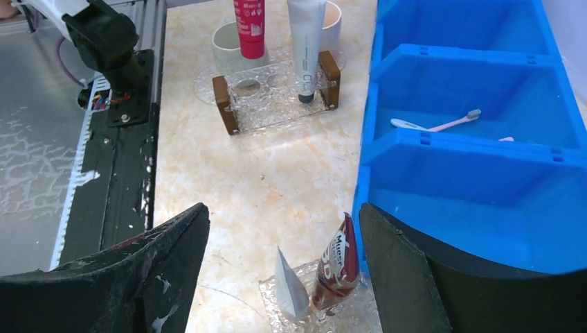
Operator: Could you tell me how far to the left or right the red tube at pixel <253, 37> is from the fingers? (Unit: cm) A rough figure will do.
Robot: 4 cm to the left, approximately.
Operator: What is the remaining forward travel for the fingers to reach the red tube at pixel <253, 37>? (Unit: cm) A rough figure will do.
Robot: Approx. 25 cm.
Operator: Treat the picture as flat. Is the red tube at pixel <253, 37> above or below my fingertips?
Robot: In the picture, the red tube at pixel <253, 37> is above the fingertips.
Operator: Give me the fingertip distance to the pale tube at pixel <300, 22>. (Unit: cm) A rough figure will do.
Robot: 32 cm.
